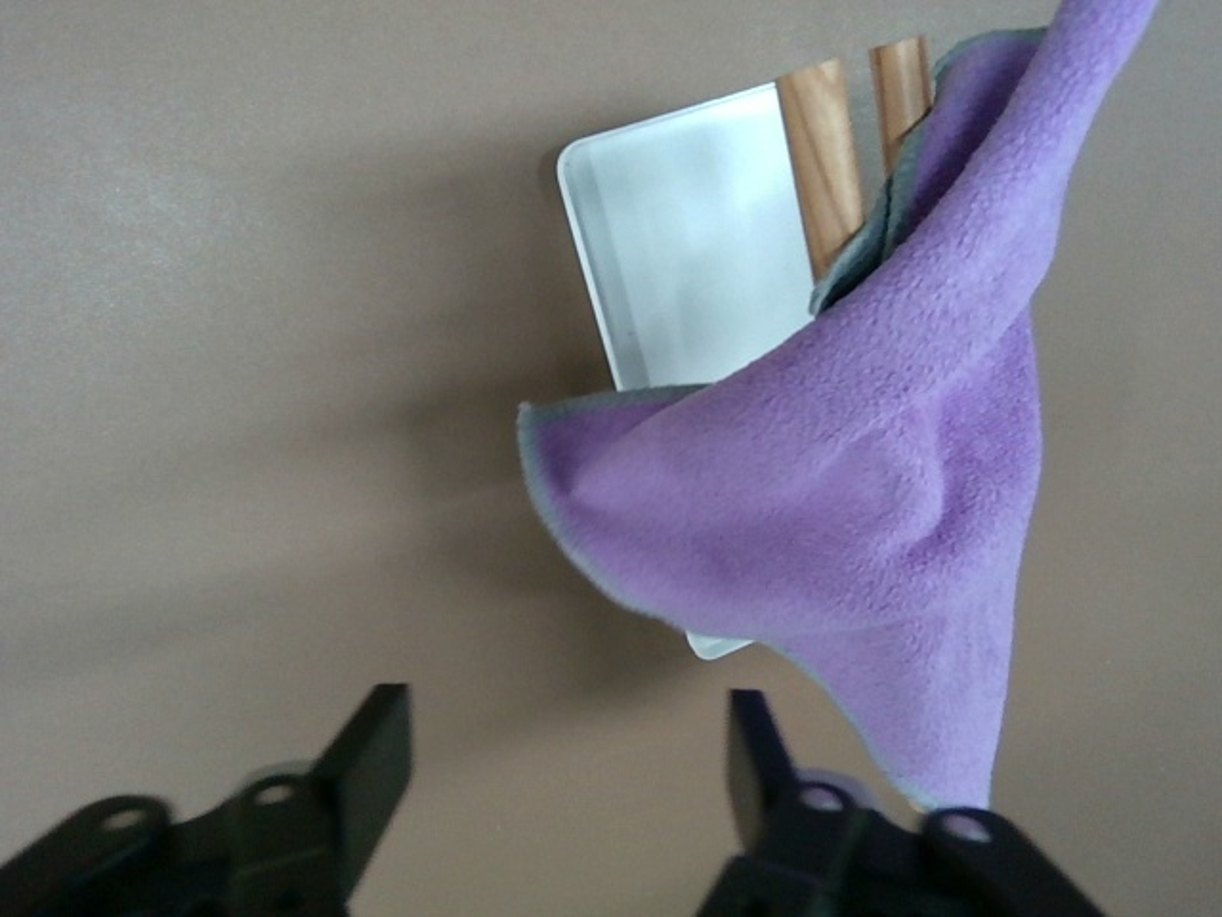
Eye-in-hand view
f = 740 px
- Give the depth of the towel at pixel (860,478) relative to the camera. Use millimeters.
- about 195 mm
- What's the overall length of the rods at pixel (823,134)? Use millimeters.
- about 41 mm
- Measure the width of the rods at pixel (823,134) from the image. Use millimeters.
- about 14 mm
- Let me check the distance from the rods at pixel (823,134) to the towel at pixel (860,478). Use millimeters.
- about 85 mm
